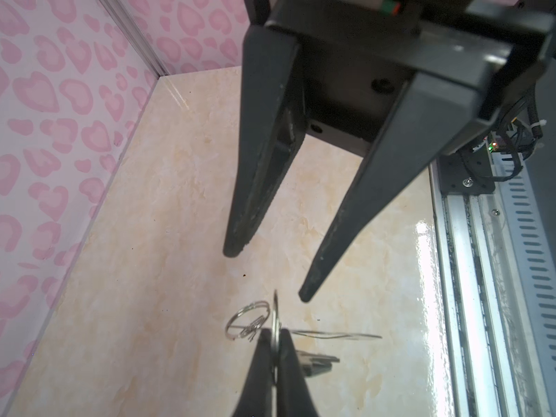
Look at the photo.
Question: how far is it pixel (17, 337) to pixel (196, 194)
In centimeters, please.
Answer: 43.0 cm

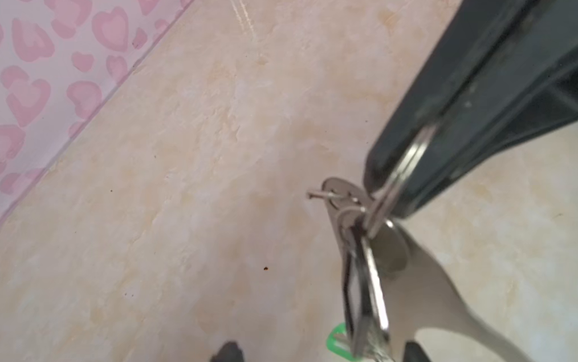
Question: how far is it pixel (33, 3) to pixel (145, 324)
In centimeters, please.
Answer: 46.3 cm

